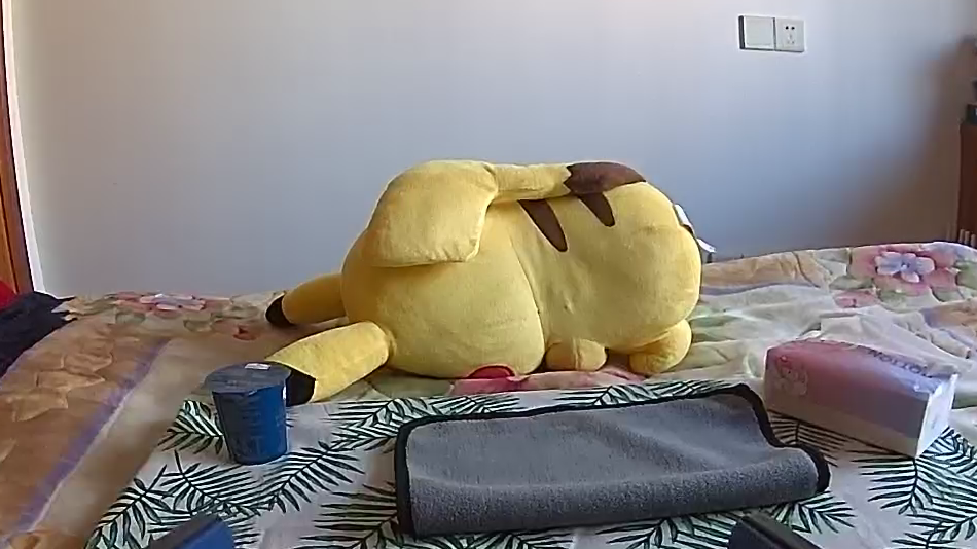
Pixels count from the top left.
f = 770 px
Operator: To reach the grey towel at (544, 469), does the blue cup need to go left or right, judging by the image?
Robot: Right
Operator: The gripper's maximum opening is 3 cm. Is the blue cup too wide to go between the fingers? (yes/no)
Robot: Yes
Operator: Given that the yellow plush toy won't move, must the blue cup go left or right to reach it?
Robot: Right
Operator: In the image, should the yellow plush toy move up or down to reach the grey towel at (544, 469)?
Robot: Down
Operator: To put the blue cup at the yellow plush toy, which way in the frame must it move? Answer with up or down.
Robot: Up
